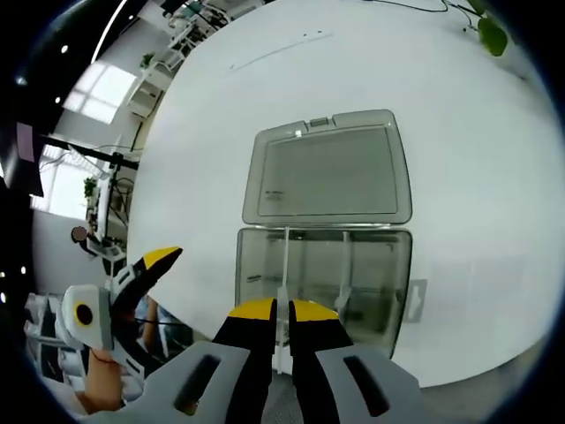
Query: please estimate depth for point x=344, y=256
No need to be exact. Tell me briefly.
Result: Its depth is about 0.18 m.
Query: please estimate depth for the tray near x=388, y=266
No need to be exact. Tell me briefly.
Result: Its depth is about 0.15 m.
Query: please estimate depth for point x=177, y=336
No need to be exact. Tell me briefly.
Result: Its depth is about 0.75 m.
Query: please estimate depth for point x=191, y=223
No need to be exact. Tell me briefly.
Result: Its depth is about 0.30 m.
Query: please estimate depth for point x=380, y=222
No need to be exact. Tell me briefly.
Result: Its depth is about 0.14 m.
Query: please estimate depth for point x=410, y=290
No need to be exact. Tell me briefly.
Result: Its depth is about 0.11 m.
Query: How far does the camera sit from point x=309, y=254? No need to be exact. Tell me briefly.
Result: 0.19 m.
